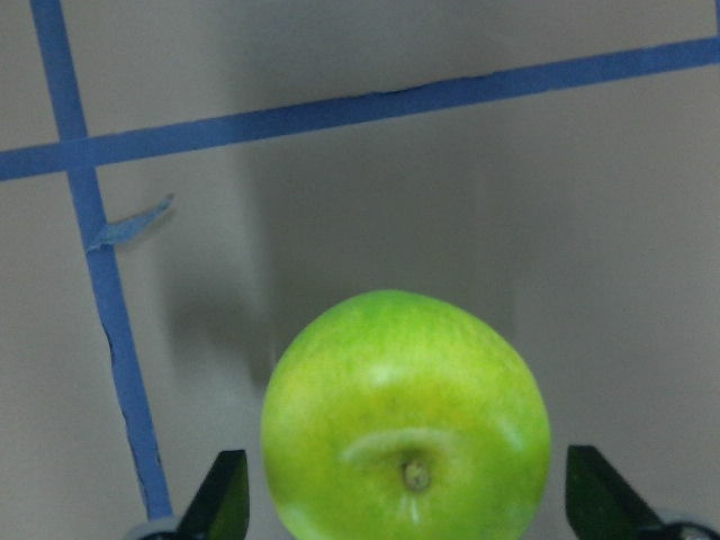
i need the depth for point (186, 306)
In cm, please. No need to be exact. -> 18
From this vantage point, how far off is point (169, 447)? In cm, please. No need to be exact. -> 19
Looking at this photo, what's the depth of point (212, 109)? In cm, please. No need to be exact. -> 17
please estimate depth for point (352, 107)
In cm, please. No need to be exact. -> 18
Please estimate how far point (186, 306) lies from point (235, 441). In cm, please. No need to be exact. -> 5
